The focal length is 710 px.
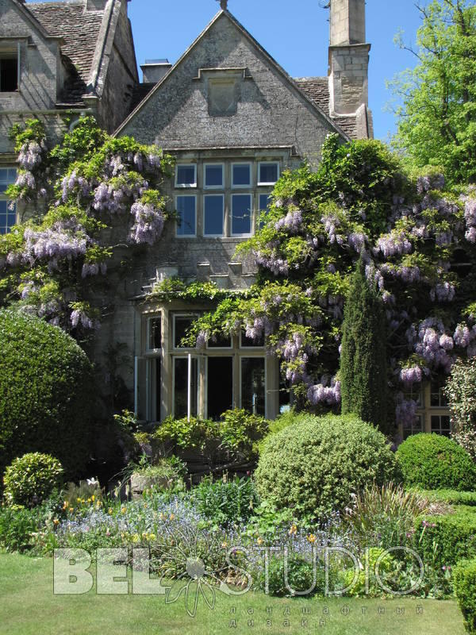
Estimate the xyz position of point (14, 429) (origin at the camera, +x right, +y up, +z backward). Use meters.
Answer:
(-3.48, -1.75, -10.99)

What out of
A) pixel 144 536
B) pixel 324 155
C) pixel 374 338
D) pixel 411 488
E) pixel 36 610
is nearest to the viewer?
pixel 36 610

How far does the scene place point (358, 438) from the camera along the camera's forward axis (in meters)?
9.16

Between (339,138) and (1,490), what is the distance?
990 centimetres

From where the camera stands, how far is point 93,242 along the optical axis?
1527cm

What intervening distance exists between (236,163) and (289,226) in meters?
2.23

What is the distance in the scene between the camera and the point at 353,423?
9586 mm

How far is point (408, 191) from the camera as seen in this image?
14.8 m

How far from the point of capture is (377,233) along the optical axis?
14.6m

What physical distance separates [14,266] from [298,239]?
616 cm

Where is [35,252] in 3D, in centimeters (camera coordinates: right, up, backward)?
(-427, 138, -1488)

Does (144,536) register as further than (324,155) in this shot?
No

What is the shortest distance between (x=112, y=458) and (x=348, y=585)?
7.44 m

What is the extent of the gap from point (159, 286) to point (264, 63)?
19.0ft

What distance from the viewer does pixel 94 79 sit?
16656 mm

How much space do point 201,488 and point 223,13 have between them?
1144cm

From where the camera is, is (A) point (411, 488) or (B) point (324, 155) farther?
(B) point (324, 155)

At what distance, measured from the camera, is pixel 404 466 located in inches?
448

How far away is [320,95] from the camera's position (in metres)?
18.5

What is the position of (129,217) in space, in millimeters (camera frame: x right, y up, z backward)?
(-2402, 2226, -15664)

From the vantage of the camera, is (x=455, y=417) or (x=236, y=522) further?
(x=455, y=417)

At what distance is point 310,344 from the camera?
44.4 feet

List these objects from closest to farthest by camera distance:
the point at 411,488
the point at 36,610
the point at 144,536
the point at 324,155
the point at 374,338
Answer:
1. the point at 36,610
2. the point at 144,536
3. the point at 411,488
4. the point at 374,338
5. the point at 324,155
